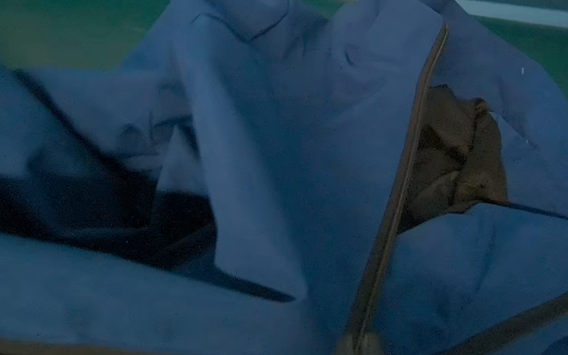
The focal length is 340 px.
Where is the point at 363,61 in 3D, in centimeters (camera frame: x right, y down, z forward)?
(6.4, -8.7, 25.7)

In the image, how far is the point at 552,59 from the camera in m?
0.356

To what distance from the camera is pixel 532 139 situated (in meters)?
0.211

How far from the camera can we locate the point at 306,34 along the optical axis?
275 mm

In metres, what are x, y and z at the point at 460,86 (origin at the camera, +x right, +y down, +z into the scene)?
(0.139, -0.068, 0.243)

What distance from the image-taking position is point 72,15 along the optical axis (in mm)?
491

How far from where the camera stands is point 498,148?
209 millimetres

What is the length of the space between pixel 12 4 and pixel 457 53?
57.5cm

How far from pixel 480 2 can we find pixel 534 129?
0.276 m

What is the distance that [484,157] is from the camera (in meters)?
0.207

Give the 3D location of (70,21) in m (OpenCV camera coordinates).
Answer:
(-0.264, -0.186, 0.482)

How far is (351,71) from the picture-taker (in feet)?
0.846

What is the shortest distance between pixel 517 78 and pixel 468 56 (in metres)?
0.042

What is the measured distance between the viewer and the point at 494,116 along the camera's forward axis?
0.220m

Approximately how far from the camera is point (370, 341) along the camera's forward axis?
8.0 centimetres
